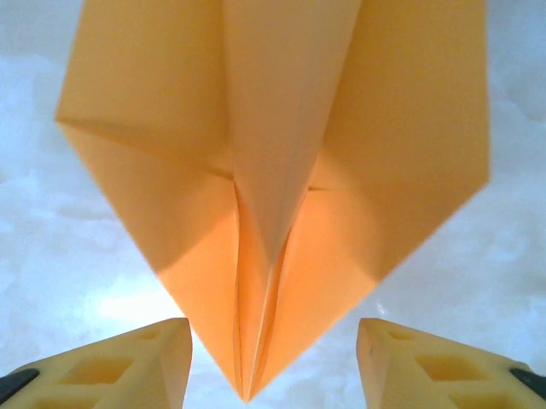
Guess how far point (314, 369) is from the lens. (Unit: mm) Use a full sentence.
From where the picture was taken, point (314, 369) is about 149 mm away.
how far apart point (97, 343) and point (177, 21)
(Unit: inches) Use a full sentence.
Point (97, 343) and point (177, 21) sit about 3.3 in from each other.
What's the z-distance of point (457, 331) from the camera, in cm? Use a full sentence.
The camera is separated from point (457, 331) by 14.6 cm.
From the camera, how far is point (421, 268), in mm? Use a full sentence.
Seen from the camera, point (421, 268) lies at a depth of 135 mm.
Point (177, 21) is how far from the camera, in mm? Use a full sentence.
Relative to the camera, point (177, 21) sits at a depth of 89 mm.
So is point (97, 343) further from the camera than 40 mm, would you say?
yes
